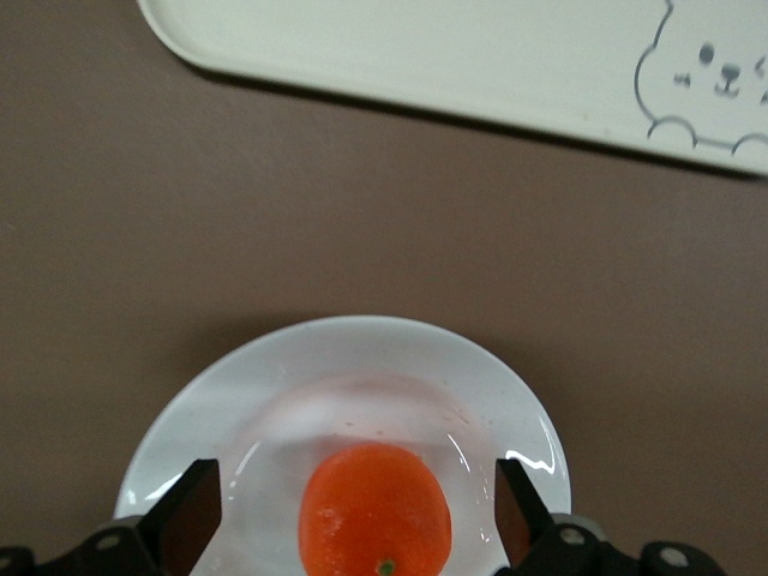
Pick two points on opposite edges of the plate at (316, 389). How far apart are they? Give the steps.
Real size ≈ 20.4 cm
Edge pixels: (139, 445), (561, 445)
Size in the image = 561 − 139 = 422 px
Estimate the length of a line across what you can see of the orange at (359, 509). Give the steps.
Real size ≈ 7.1 cm
Edge pixels: (300, 509), (448, 509)
Size in the image = 448 − 300 = 148 px
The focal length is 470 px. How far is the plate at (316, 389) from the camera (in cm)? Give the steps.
Depth = focal length × real size ÷ size in the image = 470 × 20.4 ÷ 422 = 22.7 cm
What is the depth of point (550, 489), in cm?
24.6
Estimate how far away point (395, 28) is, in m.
0.228
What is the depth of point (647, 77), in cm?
25.0
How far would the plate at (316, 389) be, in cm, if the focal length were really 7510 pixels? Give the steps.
Depth = focal length × real size ÷ size in the image = 7510 × 20.4 ÷ 422 = 363.0 cm
